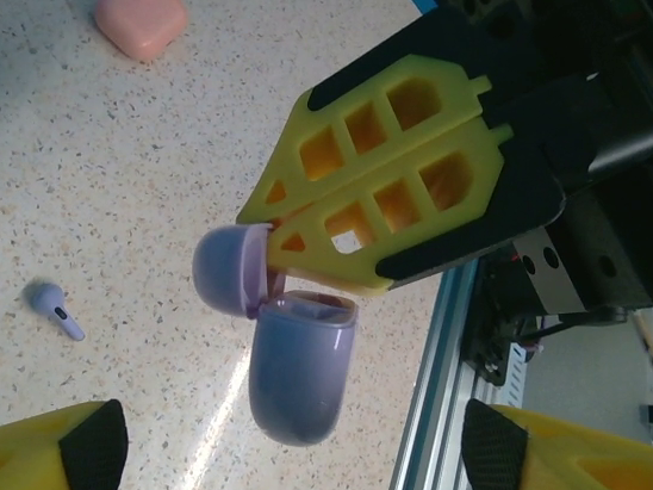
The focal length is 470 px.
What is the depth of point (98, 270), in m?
0.26
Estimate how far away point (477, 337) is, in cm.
46.2
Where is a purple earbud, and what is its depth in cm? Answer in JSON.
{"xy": [48, 296], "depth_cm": 23.2}
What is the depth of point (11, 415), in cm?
22.1
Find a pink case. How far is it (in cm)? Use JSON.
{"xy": [141, 13], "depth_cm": 28.7}
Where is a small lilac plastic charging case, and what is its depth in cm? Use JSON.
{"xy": [305, 328], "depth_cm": 8.8}
